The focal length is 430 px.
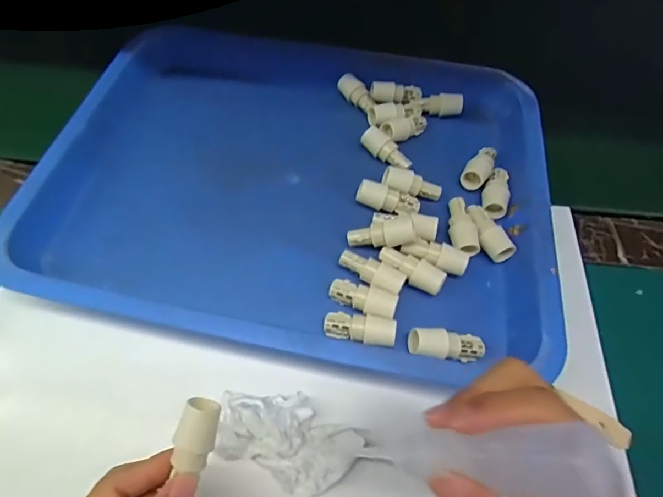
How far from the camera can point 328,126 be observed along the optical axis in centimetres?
43.7

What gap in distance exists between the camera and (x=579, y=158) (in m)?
1.074

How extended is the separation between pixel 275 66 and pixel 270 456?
385 mm

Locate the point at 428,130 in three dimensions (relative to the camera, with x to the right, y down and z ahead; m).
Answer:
(0.101, -0.125, 0.460)

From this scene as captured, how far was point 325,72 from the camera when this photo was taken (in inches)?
18.52

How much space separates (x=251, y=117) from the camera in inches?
16.88

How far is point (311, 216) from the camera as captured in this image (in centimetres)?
38.7

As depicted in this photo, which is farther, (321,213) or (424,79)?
(424,79)

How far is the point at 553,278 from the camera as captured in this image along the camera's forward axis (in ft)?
1.106

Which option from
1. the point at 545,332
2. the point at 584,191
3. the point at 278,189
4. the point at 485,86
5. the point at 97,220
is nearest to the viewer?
the point at 545,332

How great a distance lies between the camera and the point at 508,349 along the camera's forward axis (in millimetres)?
337

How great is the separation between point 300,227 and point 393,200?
8.5cm

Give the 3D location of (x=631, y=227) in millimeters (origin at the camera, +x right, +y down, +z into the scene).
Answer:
(272, -19, 415)

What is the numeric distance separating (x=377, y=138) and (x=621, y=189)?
0.861 m

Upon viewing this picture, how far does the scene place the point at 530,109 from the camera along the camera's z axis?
0.443m

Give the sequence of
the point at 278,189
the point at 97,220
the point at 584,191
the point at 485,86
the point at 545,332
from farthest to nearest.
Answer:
the point at 584,191 → the point at 485,86 → the point at 278,189 → the point at 97,220 → the point at 545,332

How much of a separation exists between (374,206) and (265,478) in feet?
0.765

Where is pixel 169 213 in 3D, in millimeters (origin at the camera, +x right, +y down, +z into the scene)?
(-148, -32, 378)

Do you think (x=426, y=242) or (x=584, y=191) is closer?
(x=426, y=242)

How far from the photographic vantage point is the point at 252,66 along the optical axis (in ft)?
1.519

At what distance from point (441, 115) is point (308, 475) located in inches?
14.33

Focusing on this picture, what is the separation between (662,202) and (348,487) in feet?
3.199

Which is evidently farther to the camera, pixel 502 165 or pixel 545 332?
pixel 502 165
